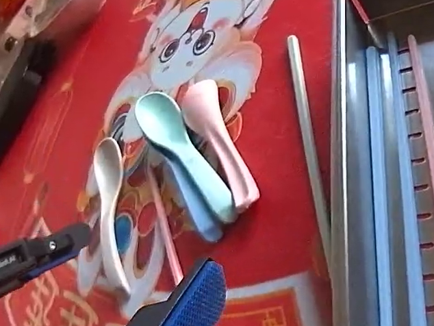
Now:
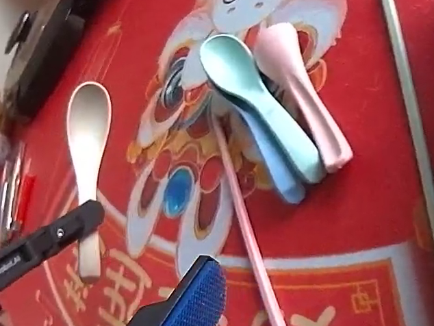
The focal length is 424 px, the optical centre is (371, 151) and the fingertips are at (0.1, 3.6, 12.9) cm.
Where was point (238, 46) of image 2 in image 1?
[168, 102]
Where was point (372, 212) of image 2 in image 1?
[277, 247]
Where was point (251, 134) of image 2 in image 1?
[176, 181]
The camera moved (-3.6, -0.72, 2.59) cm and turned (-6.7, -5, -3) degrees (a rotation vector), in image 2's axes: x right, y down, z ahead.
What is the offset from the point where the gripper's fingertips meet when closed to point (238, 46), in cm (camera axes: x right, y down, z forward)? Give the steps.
In image 1: (168, 102)
Lens distortion: too large to triangulate
Depth ≈ 29.4 cm
Right of the camera ≈ -9.7 cm
Down from the camera ≈ -7.7 cm
From the fingertips = (right, down, depth) - fingertips = (-9.7, -7.7, 29.4) - (0.1, 3.6, 12.9) = (-9.8, -11.3, 16.5) cm
Would the fingertips close on that exact spot? no
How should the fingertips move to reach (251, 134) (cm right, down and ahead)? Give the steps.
In image 1: (176, 181)
Lens distortion: too large to triangulate
Depth ≈ 28.2 cm
Right of the camera ≈ -8.2 cm
Down from the camera ≈ -1.2 cm
From the fingertips = (right, down, depth) - fingertips = (-8.2, -1.2, 28.2) - (0.1, 3.6, 12.9) = (-8.3, -4.8, 15.3) cm
Would the fingertips close on that exact spot? no
